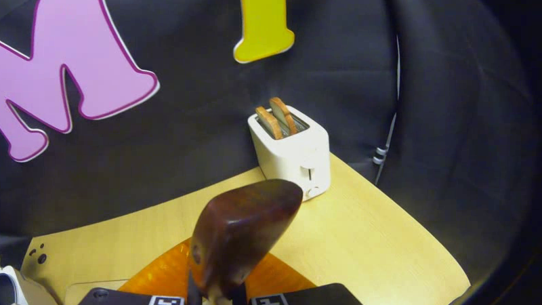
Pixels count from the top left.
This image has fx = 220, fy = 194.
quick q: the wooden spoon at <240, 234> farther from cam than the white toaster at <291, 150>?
no
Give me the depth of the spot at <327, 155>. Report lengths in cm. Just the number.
43.0
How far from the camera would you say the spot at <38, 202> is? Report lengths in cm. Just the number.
29.3
